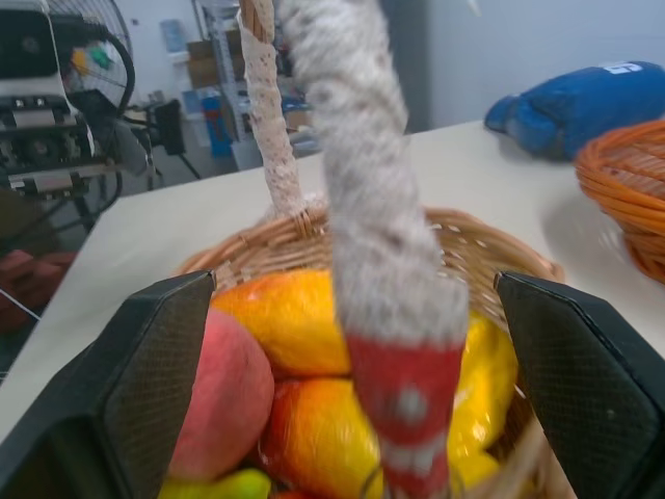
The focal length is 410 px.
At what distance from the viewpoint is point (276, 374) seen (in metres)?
0.19

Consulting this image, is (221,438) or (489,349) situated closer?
(221,438)

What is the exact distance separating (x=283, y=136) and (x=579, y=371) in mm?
189

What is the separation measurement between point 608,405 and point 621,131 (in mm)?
422

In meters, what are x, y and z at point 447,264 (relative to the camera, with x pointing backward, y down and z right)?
(-0.252, 0.009, 0.072)

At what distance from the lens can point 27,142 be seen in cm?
22.8

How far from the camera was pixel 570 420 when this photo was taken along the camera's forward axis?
0.234 feet

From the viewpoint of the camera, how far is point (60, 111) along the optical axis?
0.767ft

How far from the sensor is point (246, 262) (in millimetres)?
240

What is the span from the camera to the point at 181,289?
3.16 inches

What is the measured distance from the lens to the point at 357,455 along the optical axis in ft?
0.49

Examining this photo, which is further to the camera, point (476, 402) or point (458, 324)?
point (476, 402)

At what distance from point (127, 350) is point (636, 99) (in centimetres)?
61.5

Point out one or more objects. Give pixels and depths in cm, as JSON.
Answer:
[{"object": "handle", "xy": [400, 396], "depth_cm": 6.8}]

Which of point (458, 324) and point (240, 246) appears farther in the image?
point (240, 246)

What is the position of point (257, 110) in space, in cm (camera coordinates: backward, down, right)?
(-21.4, -7.2, -3.7)

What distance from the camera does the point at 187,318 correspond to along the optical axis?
0.274ft

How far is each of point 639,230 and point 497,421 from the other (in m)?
0.21
